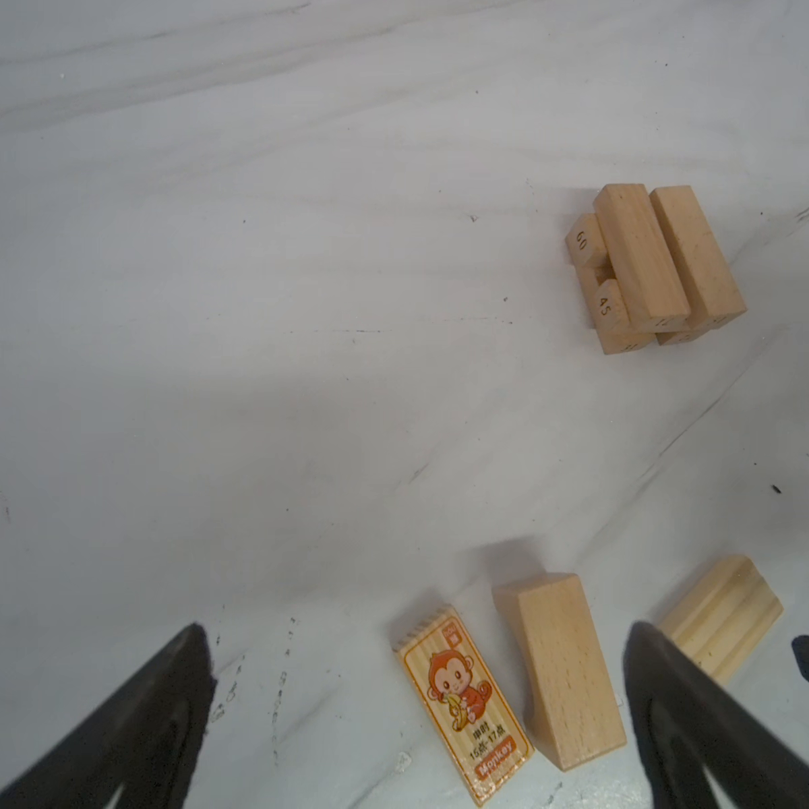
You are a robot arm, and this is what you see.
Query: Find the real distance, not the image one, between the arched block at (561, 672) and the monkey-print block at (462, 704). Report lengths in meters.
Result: Around 0.041 meters.
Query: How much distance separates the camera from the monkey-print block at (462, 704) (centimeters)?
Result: Around 17.9 centimeters.
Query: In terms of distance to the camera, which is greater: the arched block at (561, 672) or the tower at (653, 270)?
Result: The tower.
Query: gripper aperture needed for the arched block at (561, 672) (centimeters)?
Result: Around 3.2 centimeters.
